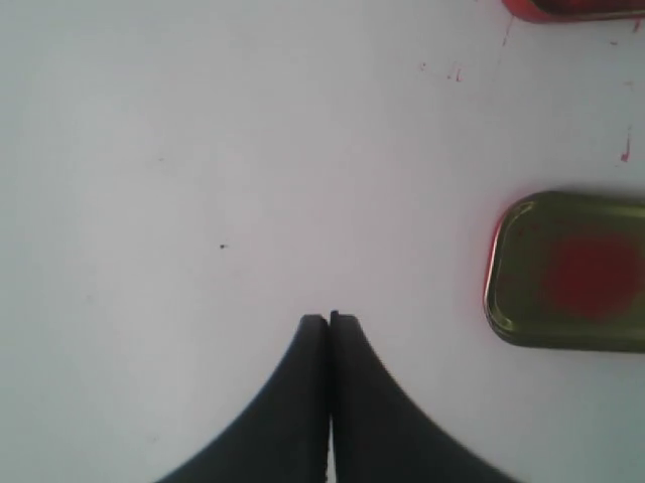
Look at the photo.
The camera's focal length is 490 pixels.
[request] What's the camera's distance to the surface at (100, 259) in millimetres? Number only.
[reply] 246
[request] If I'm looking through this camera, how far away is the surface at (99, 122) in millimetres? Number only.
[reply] 235
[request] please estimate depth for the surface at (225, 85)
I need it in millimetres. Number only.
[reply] 237
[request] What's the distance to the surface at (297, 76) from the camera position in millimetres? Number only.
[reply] 240
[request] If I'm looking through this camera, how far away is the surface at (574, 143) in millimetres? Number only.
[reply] 257
